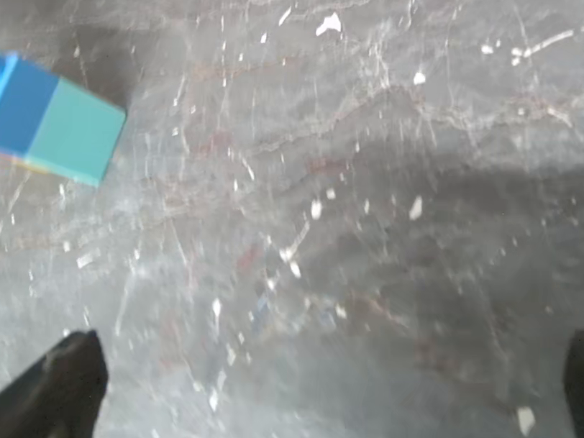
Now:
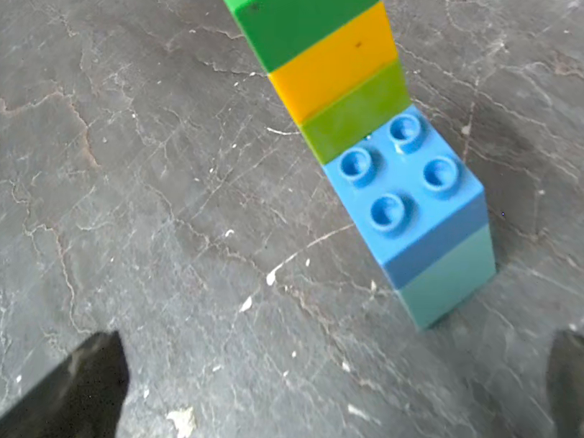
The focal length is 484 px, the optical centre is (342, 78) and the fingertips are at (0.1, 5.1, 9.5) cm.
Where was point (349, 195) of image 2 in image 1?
out of view
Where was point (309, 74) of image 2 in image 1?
out of view
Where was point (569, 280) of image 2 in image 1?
[164, 82]
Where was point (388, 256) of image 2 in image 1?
out of view
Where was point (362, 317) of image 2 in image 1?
[63, 213]
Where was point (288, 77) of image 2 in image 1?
out of view
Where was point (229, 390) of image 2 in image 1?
out of view
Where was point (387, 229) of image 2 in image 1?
out of view
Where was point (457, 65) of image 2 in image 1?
[54, 19]
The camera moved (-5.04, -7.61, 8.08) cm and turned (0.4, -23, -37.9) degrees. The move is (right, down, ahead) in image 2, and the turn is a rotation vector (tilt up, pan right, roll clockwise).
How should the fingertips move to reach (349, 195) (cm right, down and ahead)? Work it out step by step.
In image 1: out of view, so can't triangulate
Depth ≈ 12.6 cm
Right of the camera = (x − centre x) × depth ÷ focal length = (349 − 342) × 12.6 ÷ 484 = 0.2 cm
Down from the camera = (y − centre y) × depth ÷ focal length = (195 − 78) × 12.6 ÷ 484 = 3.0 cm
From the fingertips = (right, down, depth) − fingertips = (0.2, 3.0, 12.6) − (0.1, 5.1, 9.5) = (0.1, -2.1, 3.1) cm
Is that point where the fingertips would close? no
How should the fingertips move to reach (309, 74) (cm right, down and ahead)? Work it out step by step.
In image 1: out of view, so can't triangulate
Depth ≈ 11.5 cm
Right of the camera = (x − centre x) × depth ÷ focal length = (309 − 342) × 11.5 ÷ 484 = -0.8 cm
Down from the camera = (y − centre y) × depth ÷ focal length = (74 − 78) × 11.5 ÷ 484 = -0.1 cm
From the fingertips = (right, down, depth) − fingertips = (-0.8, -0.1, 11.5) − (0.1, 5.1, 9.5) = (-0.9, -5.2, 2.0) cm
Is that point where the fingertips would close? no
